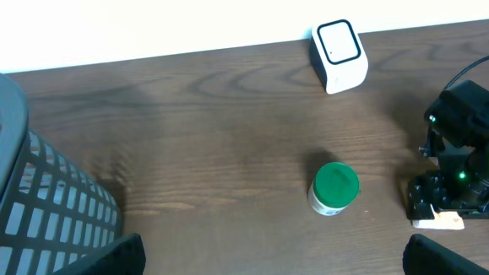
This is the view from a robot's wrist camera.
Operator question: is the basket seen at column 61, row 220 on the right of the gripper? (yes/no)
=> No.
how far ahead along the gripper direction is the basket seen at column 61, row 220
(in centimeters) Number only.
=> 15.5
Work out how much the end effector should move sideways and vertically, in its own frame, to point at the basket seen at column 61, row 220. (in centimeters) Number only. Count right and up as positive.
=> [-22.4, -12.0]
